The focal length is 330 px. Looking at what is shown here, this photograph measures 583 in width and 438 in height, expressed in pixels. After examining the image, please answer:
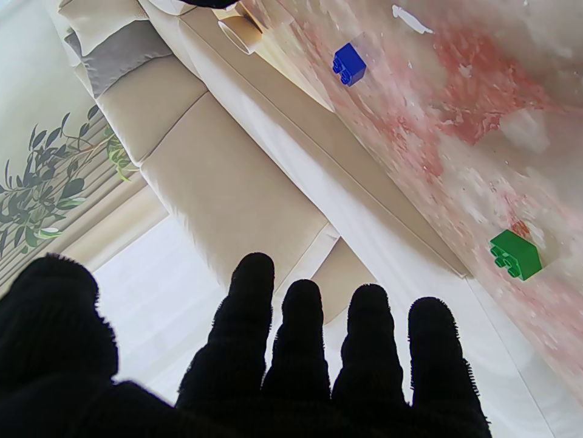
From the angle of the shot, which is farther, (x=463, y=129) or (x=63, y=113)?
(x=63, y=113)

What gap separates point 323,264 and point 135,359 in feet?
1.21

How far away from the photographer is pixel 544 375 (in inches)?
18.06

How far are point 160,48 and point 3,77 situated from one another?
44.1 cm

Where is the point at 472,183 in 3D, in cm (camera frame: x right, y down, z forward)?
(16.9, -3.3, 31.9)

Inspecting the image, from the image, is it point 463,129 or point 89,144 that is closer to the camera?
point 463,129

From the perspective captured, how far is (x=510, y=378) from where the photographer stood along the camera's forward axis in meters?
0.47

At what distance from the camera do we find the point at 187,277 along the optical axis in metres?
0.59

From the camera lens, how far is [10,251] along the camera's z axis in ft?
2.21

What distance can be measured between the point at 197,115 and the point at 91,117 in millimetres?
260

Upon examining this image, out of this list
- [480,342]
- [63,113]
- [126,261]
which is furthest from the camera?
[63,113]

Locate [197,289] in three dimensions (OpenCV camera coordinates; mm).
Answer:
(-168, 126, 587)

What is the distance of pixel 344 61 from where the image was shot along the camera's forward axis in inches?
14.09

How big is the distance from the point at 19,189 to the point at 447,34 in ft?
2.82

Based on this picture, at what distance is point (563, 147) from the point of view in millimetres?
191

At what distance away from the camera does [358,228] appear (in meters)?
0.55

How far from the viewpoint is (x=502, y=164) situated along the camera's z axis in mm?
256

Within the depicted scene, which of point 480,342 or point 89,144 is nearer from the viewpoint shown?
point 480,342

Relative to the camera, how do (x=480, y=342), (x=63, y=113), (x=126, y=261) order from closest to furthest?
1. (x=480, y=342)
2. (x=126, y=261)
3. (x=63, y=113)

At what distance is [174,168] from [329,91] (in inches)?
12.89

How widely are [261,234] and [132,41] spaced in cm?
58.0

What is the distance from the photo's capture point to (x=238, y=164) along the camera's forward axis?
0.63 m

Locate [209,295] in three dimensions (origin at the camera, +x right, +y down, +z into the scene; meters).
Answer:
(-0.146, 0.136, 0.580)
